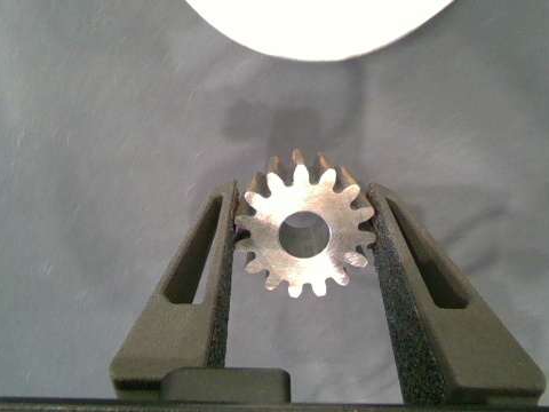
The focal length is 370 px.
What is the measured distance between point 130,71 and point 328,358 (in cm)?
16.9

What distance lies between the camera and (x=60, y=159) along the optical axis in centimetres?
16.3

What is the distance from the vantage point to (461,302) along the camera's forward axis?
3.18 inches

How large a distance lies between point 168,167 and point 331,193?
9.0 centimetres

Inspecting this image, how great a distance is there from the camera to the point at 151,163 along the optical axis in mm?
165

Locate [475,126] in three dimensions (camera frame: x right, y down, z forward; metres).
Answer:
(0.088, -0.035, 0.164)

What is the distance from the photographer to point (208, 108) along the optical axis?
15.9 centimetres

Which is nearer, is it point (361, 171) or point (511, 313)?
point (361, 171)

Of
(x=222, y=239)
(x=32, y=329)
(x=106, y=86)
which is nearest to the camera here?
(x=222, y=239)

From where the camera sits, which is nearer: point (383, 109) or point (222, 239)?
point (222, 239)

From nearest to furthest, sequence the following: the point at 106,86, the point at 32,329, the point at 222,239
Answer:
the point at 222,239, the point at 106,86, the point at 32,329

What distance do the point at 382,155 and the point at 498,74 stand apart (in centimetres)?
5.8

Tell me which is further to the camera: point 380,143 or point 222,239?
point 380,143

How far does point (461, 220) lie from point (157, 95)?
15.0 cm

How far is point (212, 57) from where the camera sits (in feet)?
0.503

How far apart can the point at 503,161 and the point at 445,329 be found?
12.8 cm

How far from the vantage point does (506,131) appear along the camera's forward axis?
165mm

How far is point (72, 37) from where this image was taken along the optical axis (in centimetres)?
14.9

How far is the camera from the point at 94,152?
16.3 cm

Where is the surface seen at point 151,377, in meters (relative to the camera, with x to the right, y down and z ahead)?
(-0.021, 0.029, 0.063)

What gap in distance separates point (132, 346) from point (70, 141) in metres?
0.126

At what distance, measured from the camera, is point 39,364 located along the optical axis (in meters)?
0.193

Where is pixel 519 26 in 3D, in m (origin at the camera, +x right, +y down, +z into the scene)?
(0.101, -0.074, 0.152)
